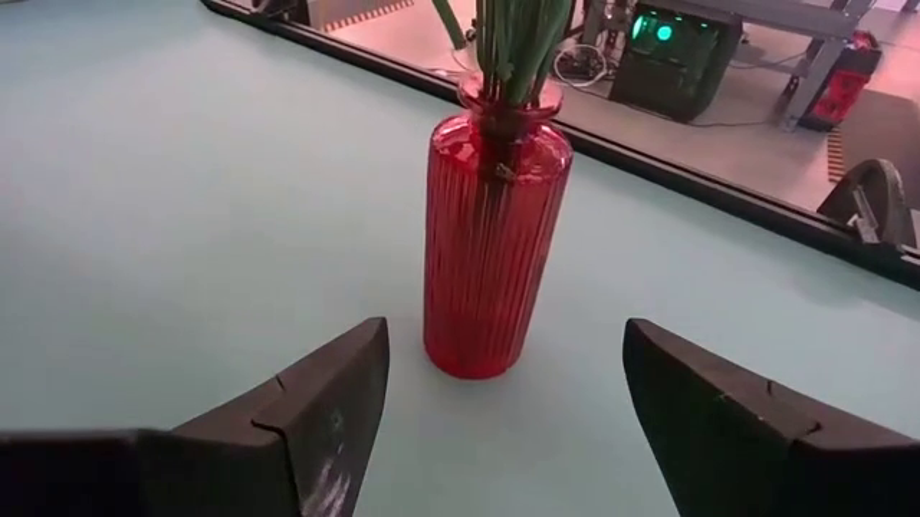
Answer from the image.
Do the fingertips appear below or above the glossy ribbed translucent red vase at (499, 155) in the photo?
below
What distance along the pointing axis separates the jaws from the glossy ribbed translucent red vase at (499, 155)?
0.051 meters
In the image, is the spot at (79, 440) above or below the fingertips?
below
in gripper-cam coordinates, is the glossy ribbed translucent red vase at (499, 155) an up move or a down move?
up
